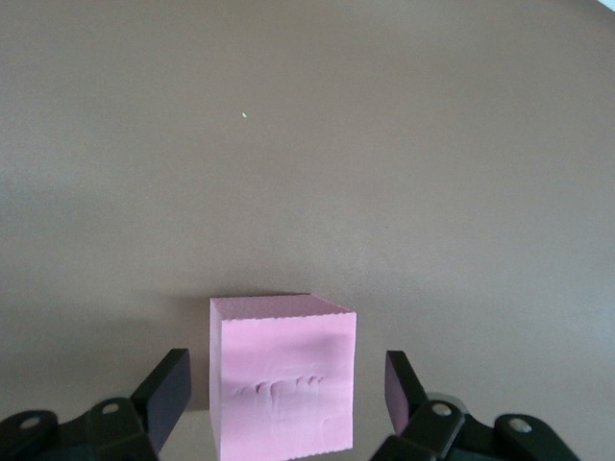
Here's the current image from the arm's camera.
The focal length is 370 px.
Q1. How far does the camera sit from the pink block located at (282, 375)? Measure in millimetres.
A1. 159 millimetres

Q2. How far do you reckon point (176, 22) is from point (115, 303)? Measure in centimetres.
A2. 15.4 centimetres

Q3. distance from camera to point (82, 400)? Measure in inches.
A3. 7.3 inches

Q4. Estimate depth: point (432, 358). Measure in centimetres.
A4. 25.3 centimetres

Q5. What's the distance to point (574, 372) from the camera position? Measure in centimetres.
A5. 29.6 centimetres

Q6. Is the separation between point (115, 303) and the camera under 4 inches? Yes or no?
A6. No

